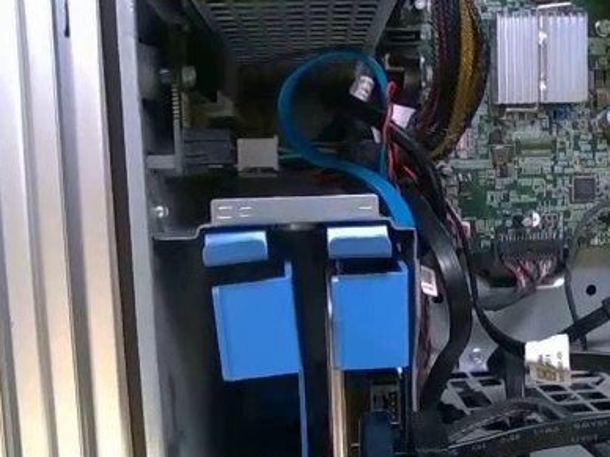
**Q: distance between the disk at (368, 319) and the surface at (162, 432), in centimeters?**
about 6.0cm

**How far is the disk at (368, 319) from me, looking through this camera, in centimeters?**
about 16.5cm

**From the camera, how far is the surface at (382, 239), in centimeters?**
about 16.0cm

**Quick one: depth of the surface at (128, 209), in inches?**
about 6.0in

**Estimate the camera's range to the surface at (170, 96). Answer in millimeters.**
about 181mm

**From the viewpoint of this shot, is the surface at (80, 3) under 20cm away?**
no

